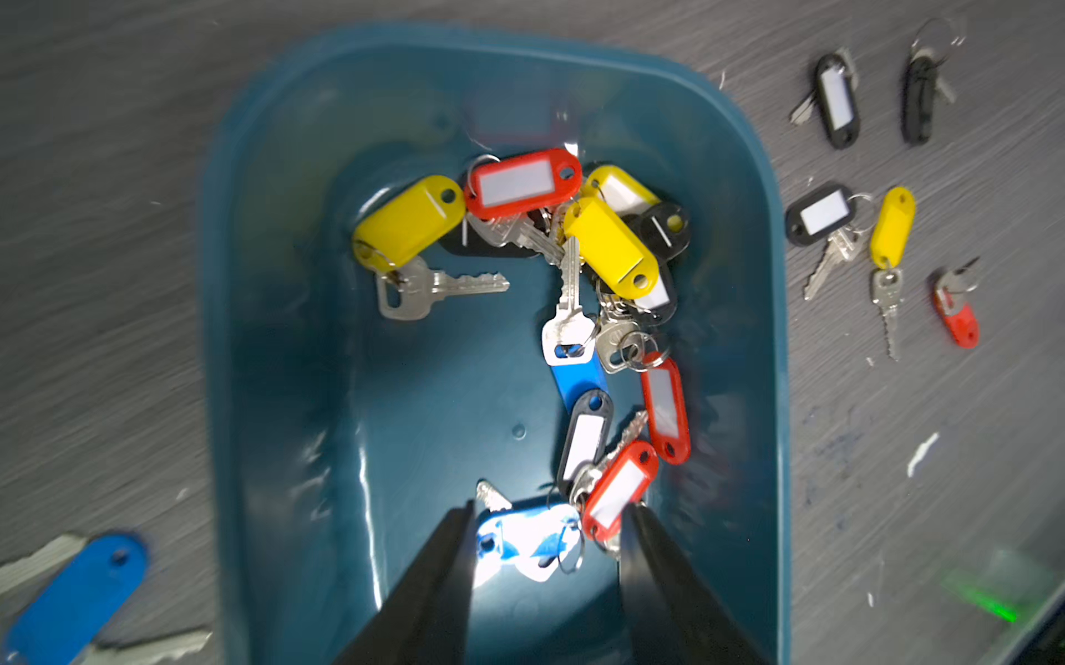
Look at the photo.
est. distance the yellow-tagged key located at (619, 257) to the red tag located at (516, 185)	51 mm
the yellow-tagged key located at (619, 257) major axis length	48 mm
